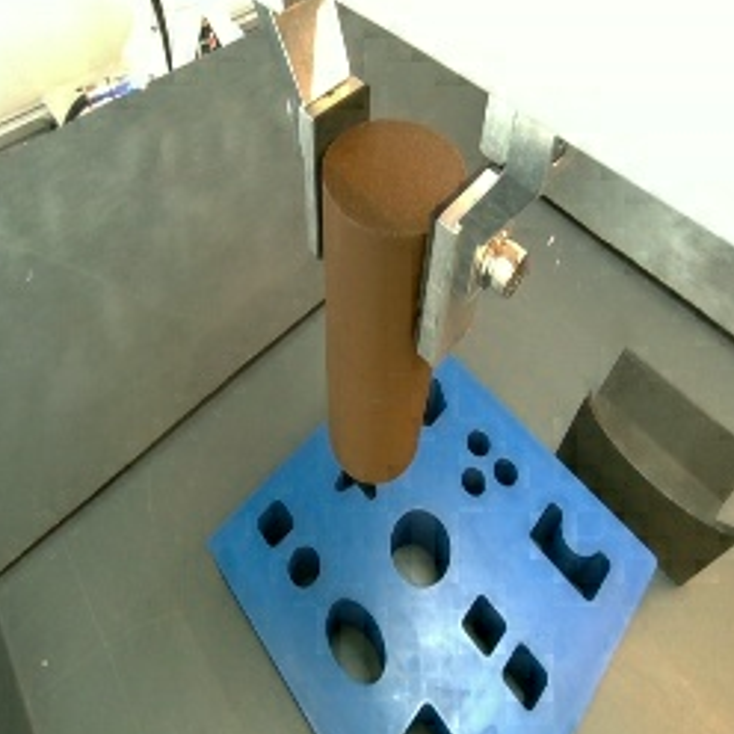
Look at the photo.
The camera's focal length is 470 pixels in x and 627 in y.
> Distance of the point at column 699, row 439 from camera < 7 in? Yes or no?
No.
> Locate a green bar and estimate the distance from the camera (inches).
I can't answer that: there isn't a green bar in the photo.
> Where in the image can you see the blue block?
column 587, row 614
